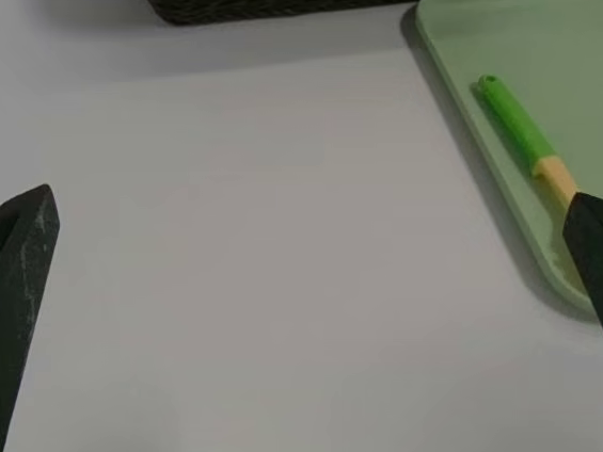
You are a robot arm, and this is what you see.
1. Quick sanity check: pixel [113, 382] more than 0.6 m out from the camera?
no
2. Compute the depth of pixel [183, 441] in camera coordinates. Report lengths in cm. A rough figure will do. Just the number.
29
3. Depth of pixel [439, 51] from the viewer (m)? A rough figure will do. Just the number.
0.44
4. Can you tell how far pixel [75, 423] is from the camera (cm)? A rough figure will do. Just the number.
29
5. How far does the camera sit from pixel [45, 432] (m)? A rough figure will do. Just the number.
0.29
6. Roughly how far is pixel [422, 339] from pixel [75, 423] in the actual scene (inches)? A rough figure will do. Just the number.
6
